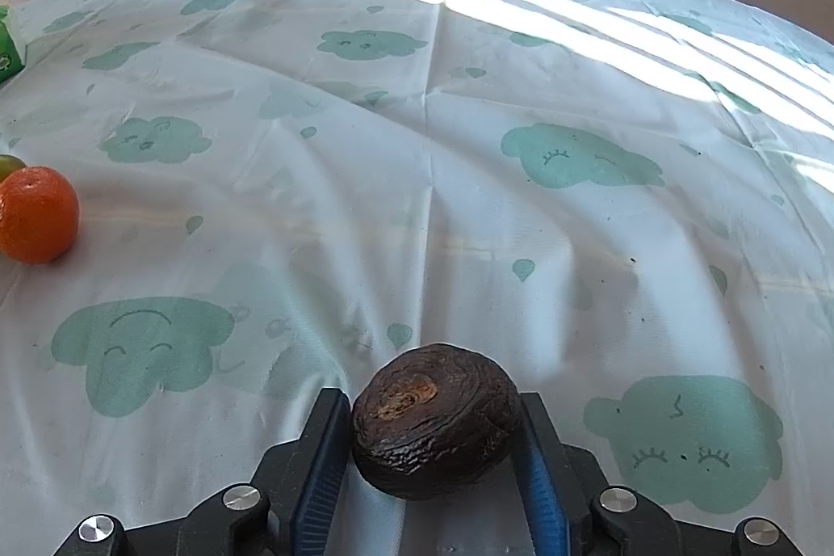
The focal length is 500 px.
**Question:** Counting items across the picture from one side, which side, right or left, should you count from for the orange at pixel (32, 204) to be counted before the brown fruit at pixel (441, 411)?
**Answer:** left

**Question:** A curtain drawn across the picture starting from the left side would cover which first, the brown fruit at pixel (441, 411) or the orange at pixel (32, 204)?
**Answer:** the orange

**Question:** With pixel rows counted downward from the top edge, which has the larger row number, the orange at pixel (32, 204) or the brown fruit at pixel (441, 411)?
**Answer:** the brown fruit

